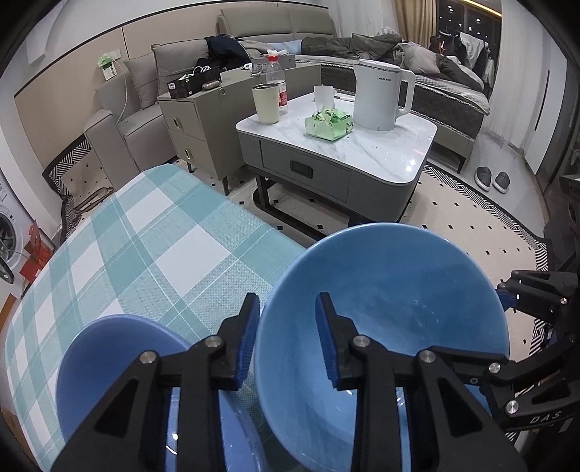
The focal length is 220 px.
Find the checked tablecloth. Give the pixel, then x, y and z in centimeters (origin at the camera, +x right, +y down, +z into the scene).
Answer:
[145,254], at (-19.3, 1.8, 25.6)

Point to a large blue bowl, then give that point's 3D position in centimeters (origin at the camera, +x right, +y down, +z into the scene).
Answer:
(392, 309), at (8.7, 5.7, 16.8)

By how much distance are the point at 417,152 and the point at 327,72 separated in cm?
113.7

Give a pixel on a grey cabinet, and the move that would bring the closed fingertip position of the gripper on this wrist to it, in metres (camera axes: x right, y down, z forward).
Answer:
[207, 120], offset (-0.288, -0.462, 0.537)

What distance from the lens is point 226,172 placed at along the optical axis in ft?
2.890

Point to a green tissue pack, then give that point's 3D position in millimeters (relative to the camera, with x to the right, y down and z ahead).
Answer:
[328,125], at (107, -307, 530)

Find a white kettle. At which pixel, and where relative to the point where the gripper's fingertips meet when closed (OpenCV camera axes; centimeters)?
[381, 94], offset (28.0, -47.6, 39.3)

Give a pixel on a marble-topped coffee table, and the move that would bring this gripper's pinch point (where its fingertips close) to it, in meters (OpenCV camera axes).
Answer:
[392,160], offset (0.266, -0.243, 0.371)

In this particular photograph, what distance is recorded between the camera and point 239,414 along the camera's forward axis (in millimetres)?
79

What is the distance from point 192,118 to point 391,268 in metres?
0.828

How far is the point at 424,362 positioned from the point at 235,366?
7.1cm

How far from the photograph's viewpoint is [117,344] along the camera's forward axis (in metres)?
0.113

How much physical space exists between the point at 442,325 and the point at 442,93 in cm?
136.0

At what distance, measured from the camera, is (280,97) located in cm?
65.5

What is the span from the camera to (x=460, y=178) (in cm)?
103.5

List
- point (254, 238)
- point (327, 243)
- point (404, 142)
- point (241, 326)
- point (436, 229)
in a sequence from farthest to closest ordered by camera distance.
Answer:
point (436, 229)
point (404, 142)
point (254, 238)
point (327, 243)
point (241, 326)

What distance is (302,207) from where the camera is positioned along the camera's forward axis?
91.2cm

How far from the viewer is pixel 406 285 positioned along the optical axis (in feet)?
0.523

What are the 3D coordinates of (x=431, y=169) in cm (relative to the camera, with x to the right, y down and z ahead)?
(86.5, -43.5, 108.9)

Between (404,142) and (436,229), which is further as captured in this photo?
(436,229)

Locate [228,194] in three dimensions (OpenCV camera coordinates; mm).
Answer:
(-283, -221, 1000)

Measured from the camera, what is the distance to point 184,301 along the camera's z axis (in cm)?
21.4

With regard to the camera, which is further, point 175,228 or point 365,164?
point 365,164
